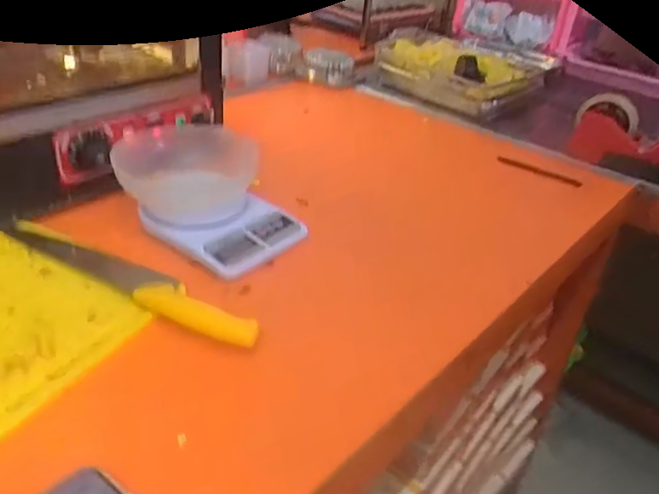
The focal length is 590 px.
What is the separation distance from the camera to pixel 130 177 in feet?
2.305

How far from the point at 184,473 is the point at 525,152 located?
80.0 cm

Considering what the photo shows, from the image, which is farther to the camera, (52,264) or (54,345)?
(52,264)

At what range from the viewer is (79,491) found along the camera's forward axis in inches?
16.20

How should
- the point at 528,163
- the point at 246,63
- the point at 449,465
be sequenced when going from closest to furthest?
1. the point at 449,465
2. the point at 528,163
3. the point at 246,63

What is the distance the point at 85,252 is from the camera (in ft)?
2.137

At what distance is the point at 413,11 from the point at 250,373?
4.368 ft

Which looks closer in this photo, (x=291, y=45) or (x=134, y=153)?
(x=134, y=153)

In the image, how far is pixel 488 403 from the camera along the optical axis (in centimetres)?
89.0

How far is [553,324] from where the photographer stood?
1077 millimetres

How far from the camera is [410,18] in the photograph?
160.4 centimetres

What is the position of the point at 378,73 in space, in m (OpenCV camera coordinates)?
(0.102, -0.363, 1.242)

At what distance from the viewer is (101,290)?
1.964 feet

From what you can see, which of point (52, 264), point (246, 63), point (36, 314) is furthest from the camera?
point (246, 63)

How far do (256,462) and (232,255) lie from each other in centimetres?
22.2

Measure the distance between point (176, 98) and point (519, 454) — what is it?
0.909 meters

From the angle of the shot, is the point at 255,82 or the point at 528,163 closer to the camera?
the point at 528,163

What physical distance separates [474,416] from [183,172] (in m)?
0.518

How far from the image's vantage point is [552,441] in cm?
143.3

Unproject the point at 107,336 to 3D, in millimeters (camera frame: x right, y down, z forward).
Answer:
(-204, 82, 547)

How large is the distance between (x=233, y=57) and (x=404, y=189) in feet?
1.875

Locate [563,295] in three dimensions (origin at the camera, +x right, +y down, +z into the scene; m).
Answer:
(0.414, 0.085, 1.053)

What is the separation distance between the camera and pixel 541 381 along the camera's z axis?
1.136 meters
